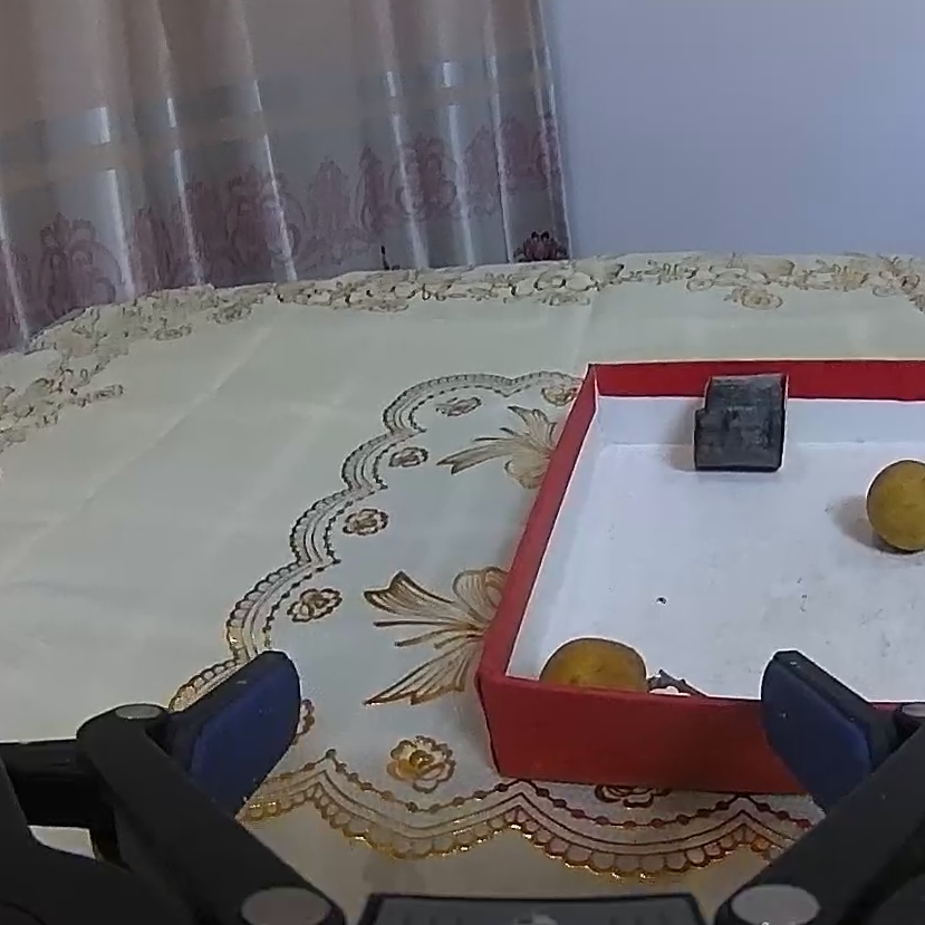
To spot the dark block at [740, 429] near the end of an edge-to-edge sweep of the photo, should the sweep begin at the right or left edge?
left

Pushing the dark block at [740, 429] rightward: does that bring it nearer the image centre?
no

